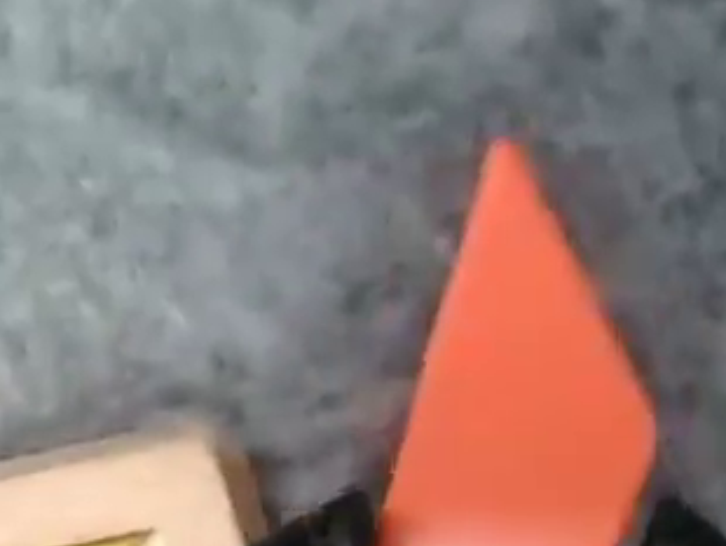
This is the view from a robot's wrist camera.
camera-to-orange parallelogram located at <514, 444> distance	4.3 inches
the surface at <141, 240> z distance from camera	4.7 inches
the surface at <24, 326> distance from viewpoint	4.9 inches
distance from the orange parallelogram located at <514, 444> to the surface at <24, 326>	2.3 inches
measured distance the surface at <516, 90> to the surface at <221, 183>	1.3 inches
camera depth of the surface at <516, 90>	4.3 inches
